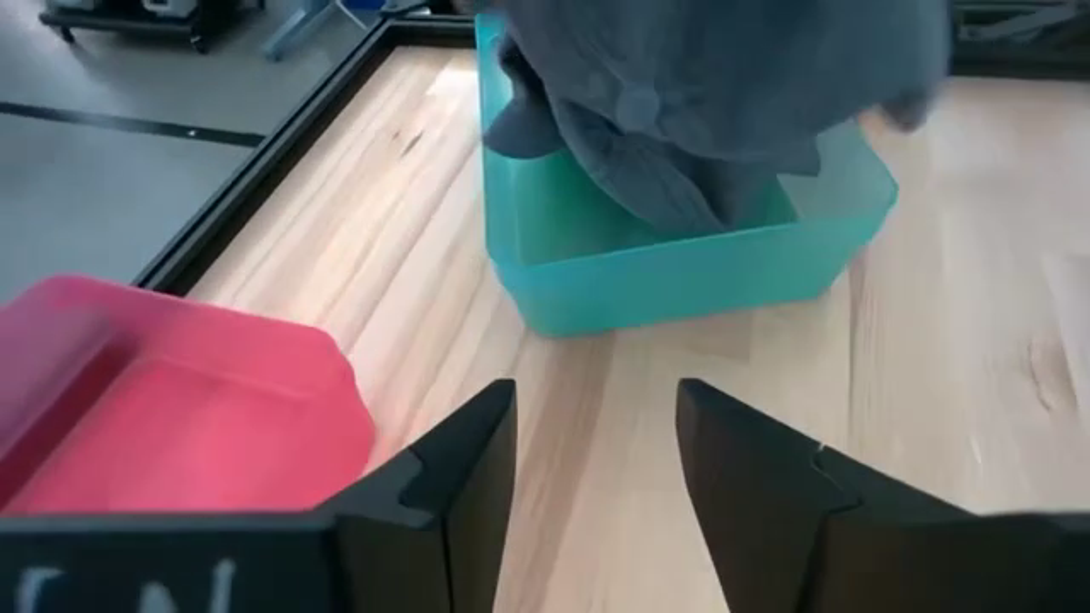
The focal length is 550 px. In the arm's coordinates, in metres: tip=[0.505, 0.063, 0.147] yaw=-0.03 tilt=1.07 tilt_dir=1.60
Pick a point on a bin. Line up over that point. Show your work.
Bin: pixel (683, 271)
Going straight down, the gripper lands at: (617, 603)
Offset right in the image ≈ 0.043 m
Offset up in the image ≈ 0.129 m
Image right, in the arm's axes = (cos(yaw), sin(yaw)) = (cos(-0.03), sin(-0.03)) = (1.000, -0.030)
Image up, in the arm's axes = (-sin(yaw), cos(yaw)) = (0.030, 1.000)
Move = offset right × image right + offset up × image up = 0.043 × (1.000, -0.030) + 0.129 × (0.030, 1.000) = (0.047, 0.128) m
Target = tip + move = (0.505, 0.063) + (0.047, 0.128) = (0.552, 0.191) m
Distance to move = √(0.047² + 0.128²) = 0.136 m
Lined up to begin with (within 0.02 m)? 0.136 ≥ 0.02, so no
